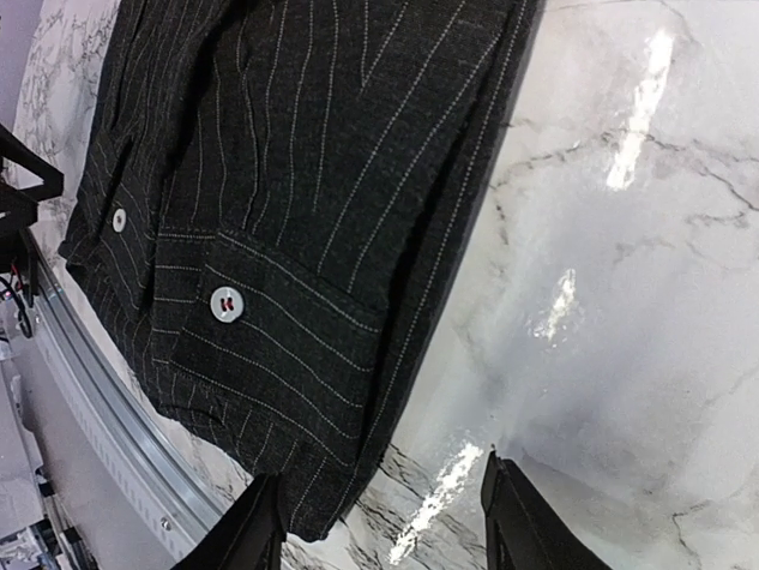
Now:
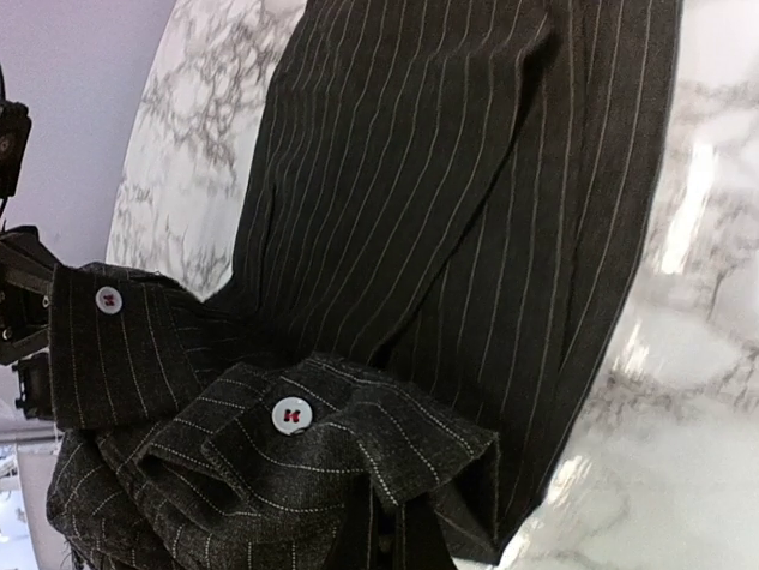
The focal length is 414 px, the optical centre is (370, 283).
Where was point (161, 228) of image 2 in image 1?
[67, 31]
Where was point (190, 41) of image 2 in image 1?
out of view
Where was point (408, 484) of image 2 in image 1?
on the gripper
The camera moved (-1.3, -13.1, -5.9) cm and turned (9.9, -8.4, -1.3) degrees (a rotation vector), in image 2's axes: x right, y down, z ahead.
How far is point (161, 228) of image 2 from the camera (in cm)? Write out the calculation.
Match in image 1: (67, 31)
Lens distortion: too large to triangulate
Depth by eye ≈ 39.8 cm
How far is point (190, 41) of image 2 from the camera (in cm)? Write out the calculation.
Match in image 1: out of view, so can't triangulate
Depth by eye ≈ 40.6 cm
